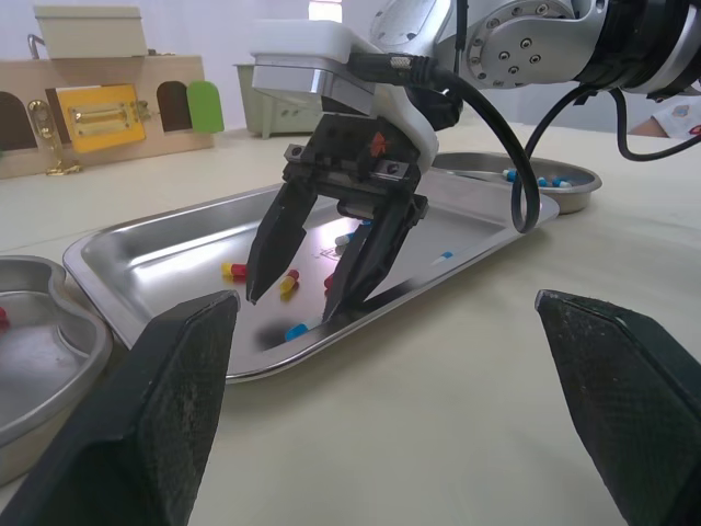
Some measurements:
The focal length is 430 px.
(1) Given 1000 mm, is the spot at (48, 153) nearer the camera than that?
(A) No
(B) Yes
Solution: B
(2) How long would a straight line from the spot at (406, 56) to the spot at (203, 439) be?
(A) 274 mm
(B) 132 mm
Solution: B
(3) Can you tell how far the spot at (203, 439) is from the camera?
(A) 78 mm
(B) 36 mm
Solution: A
